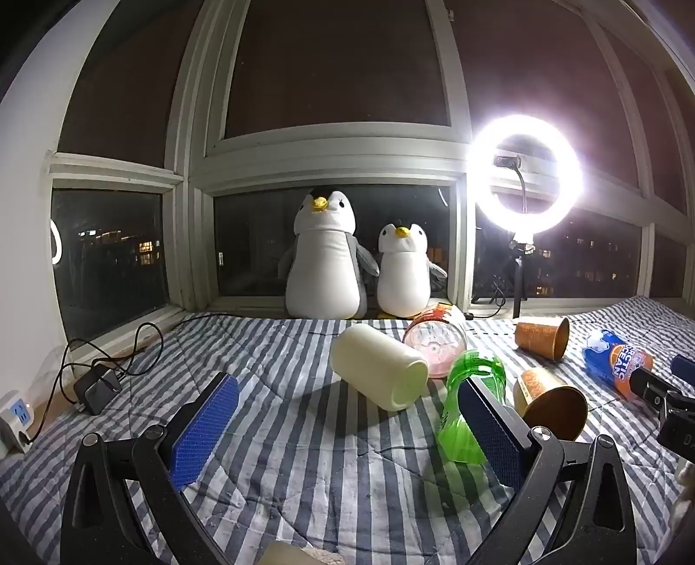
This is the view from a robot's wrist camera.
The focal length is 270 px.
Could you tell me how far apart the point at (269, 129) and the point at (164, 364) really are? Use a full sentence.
The point at (269, 129) and the point at (164, 364) sit about 60.8 cm from each other.

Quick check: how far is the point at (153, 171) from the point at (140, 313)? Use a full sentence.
Measured in 3D, the distance from the point at (153, 171) to the point at (140, 313) is 35.4 cm.

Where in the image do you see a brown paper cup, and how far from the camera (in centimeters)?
(550, 404), 17.3 cm

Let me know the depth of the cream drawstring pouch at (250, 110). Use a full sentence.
There isn't a cream drawstring pouch in this view.

